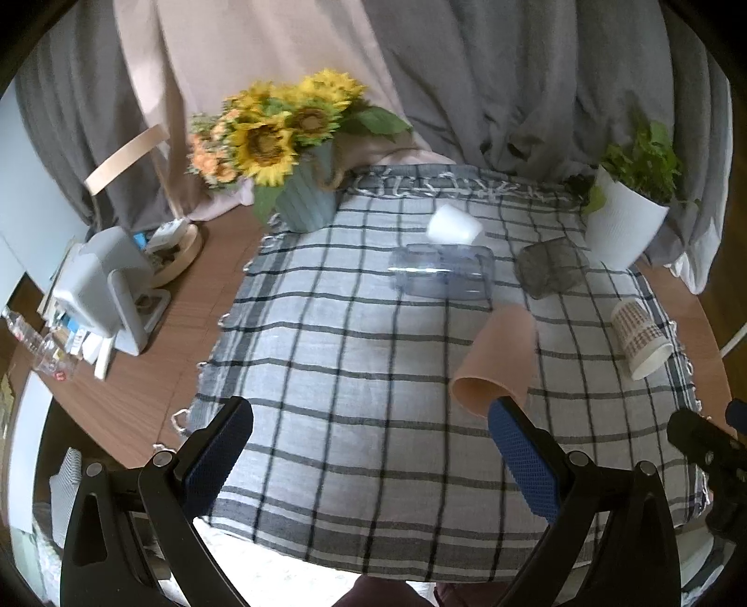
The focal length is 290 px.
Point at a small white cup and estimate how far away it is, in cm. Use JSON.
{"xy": [449, 226], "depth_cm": 37.1}
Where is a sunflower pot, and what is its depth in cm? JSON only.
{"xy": [307, 205], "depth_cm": 44.3}
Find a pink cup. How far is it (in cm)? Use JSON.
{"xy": [499, 365], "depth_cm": 23.0}
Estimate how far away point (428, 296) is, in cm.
35.8
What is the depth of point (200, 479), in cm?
6.2
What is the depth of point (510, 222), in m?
0.45
